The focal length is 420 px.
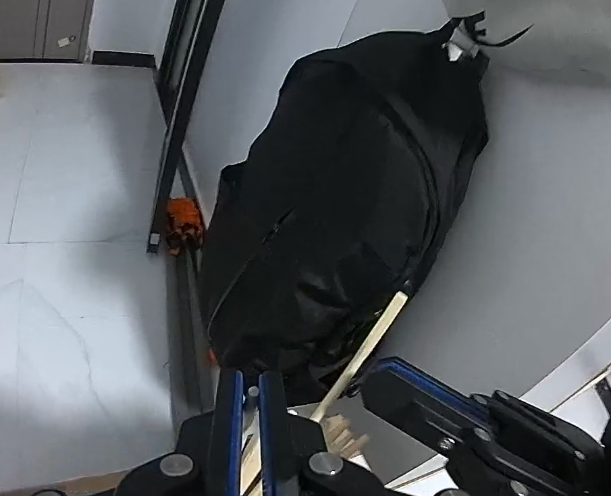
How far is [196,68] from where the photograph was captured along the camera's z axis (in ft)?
2.362

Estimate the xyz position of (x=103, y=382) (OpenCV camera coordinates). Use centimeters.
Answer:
(-39.4, 26.4, 72.0)

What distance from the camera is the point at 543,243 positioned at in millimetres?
322

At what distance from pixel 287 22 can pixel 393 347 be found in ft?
2.070

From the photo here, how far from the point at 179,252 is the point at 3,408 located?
567 mm

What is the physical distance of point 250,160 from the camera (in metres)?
0.457

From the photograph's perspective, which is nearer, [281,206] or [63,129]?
[281,206]

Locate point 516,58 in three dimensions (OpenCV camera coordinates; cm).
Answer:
(16.8, -14.9, 27.1)

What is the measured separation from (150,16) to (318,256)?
6.640ft

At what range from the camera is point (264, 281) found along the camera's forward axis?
0.421 meters

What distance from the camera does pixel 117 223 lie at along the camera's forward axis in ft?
3.454

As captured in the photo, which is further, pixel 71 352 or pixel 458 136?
pixel 71 352

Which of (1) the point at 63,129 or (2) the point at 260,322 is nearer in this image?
(2) the point at 260,322

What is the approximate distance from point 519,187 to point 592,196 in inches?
2.94

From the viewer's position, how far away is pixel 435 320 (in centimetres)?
43.0

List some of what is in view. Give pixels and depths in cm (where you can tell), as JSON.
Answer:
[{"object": "thin wooden stick", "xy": [250, 470]}, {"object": "black backpack", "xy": [343, 207], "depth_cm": 34.6}, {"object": "white tiled floor", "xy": [6, 261], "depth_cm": 80.9}]

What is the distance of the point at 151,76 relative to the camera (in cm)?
189.5

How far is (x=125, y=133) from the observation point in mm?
1415
